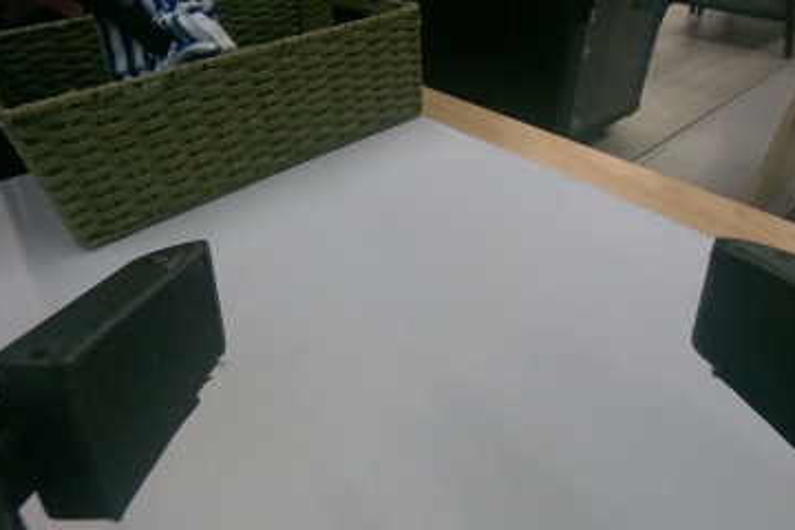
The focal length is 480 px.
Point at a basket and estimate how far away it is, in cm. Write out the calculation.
Location: (208, 122)
Opposite edges: (12, 145), (421, 76)
Span in pixels = √((421 - 12)² + (145 - 76)²) = 415 px
Real span ≈ 37.8 cm
Depth = focal length × real span / span in pixels = 480 × 37.8 / 415 = 43.7 cm
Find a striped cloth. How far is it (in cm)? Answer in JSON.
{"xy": [193, 29], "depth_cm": 43.4}
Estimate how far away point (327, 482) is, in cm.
24.2
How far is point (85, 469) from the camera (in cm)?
5.7
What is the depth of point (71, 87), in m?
0.524
